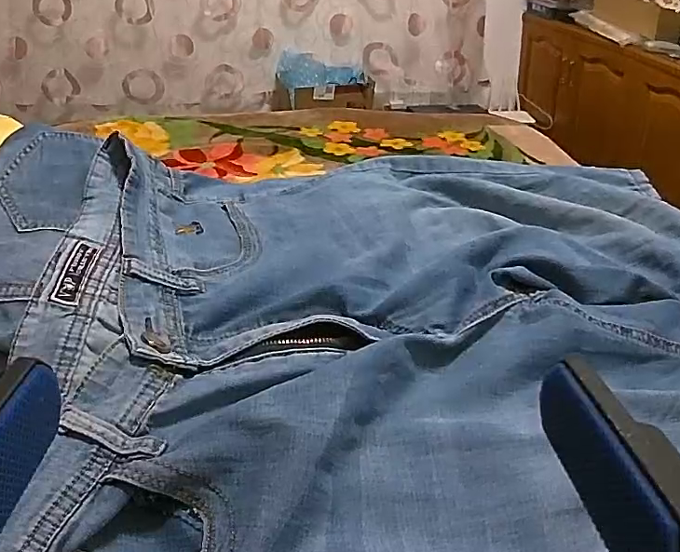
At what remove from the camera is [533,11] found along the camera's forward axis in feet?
6.615

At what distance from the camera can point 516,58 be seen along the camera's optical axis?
2.142m

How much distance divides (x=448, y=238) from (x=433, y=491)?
0.205 m

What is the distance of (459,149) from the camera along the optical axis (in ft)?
4.322

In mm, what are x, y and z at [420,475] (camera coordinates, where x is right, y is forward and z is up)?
(37, 253, -92)

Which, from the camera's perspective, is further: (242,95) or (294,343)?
(242,95)

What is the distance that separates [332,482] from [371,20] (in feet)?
6.558

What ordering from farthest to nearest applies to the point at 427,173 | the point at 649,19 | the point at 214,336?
1. the point at 649,19
2. the point at 427,173
3. the point at 214,336

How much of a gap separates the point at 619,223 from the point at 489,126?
3.748ft

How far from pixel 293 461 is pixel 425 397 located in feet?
0.288

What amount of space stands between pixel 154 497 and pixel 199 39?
6.315 ft

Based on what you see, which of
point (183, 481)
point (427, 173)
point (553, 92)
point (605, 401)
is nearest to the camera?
point (605, 401)

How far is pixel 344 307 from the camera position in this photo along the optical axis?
0.345 meters

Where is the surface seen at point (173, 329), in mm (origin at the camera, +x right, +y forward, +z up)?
(-91, 310, -30)

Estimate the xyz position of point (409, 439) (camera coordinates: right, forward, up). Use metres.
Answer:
(0.034, 0.269, -0.079)

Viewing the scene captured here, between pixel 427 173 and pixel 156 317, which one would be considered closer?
pixel 156 317

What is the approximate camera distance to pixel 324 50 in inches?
78.05

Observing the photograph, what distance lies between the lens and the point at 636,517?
0.073 metres

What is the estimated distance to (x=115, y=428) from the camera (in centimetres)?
23.8

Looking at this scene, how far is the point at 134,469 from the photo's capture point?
219 mm

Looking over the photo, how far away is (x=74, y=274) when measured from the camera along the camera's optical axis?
305 mm

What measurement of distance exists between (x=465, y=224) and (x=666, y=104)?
4.652ft
